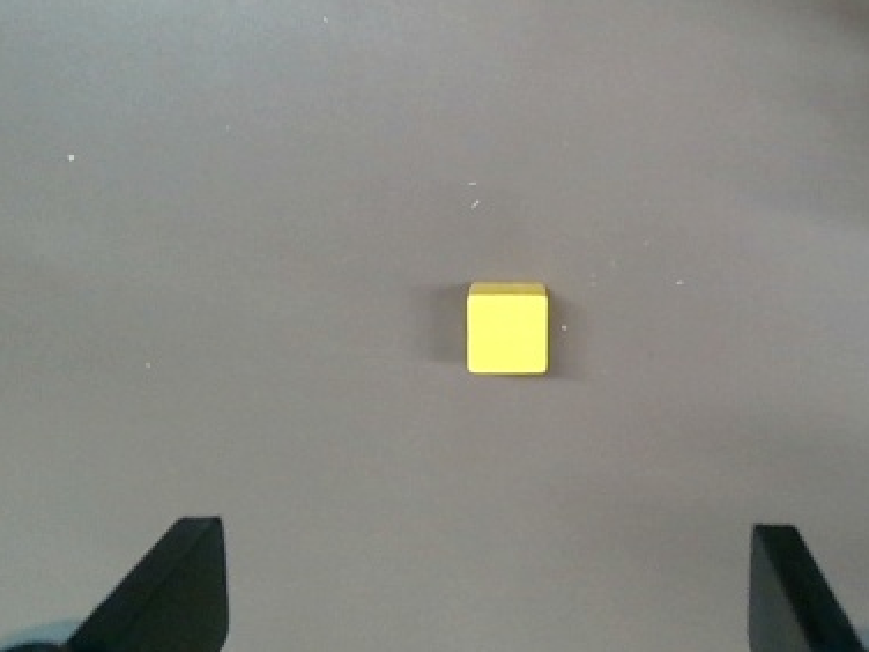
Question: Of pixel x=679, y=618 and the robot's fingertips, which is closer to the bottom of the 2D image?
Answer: Pixel x=679, y=618.

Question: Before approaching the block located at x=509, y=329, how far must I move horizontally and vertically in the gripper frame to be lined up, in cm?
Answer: 1.4 centimeters to the left, 5.3 centimeters down.

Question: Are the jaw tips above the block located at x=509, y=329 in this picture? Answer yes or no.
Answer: No.

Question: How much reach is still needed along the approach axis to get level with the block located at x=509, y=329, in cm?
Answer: Approx. 38.8 centimeters.

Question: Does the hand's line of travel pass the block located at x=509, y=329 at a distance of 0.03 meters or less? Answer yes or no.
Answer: no

